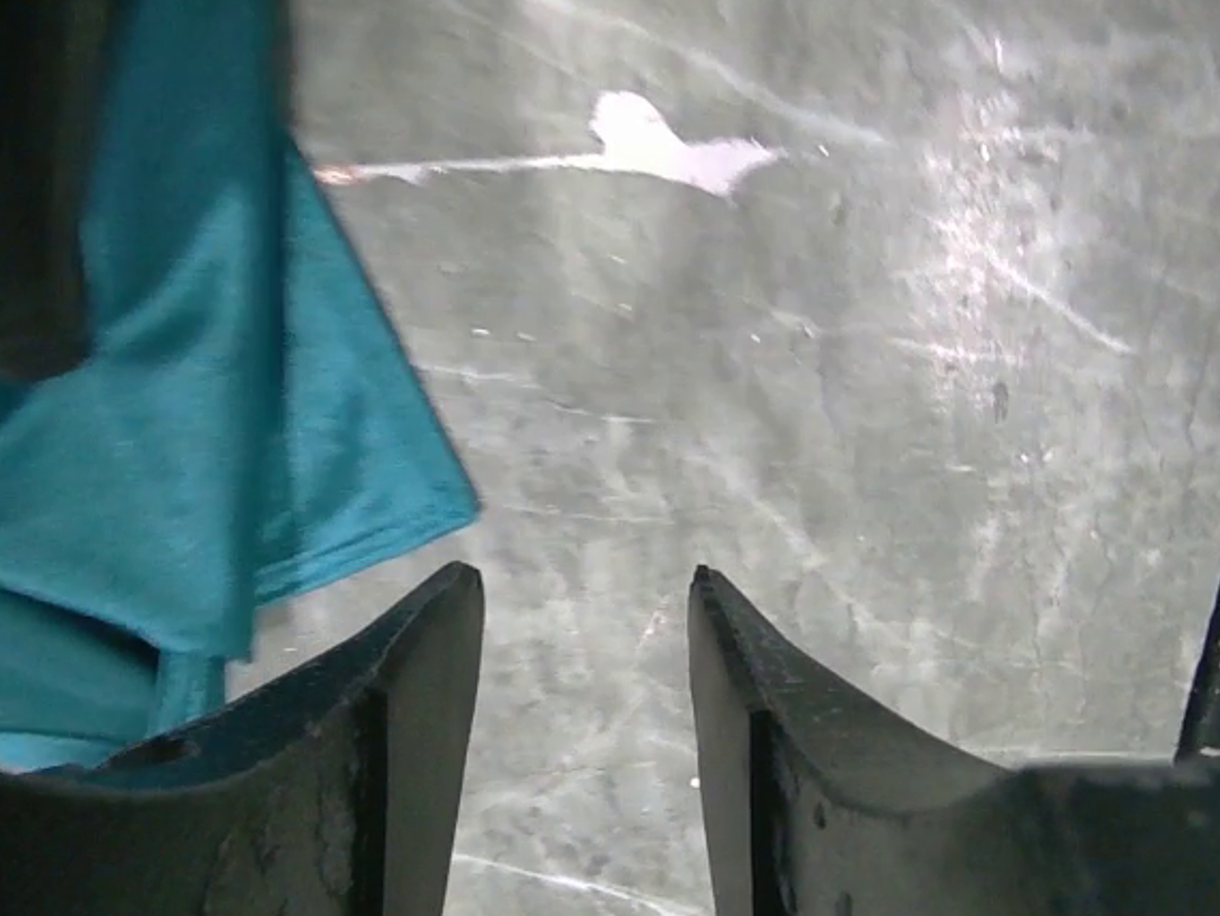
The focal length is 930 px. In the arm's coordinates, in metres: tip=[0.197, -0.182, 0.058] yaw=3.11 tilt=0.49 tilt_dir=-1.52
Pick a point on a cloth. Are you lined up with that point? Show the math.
Cloth: pixel (71, 521)
Spot straight below the gripper: (603, 461)
Gap right in the image ≈ -0.102 m
Gap up in the image ≈ -0.005 m
Image right, in the arm's axes = (cos(yaw), sin(yaw)) = (cos(3.11), sin(3.11)) = (-1.000, 0.032)
Image up, in the arm's axes = (-sin(yaw), cos(yaw)) = (-0.032, -1.000)
Move = gap right × image right + gap up × image up = -0.102 × (-1.000, 0.032) + (-0.005) × (-0.032, -1.000) = (0.102, 0.002) m
Goal = tip + move = (0.197, -0.182) + (0.102, 0.002) = (0.299, -0.180) m
Distance to move = √(0.102² + 0.002²) = 0.102 m
Lined up (within 0.02 m)? 0.102 ≥ 0.02, so no
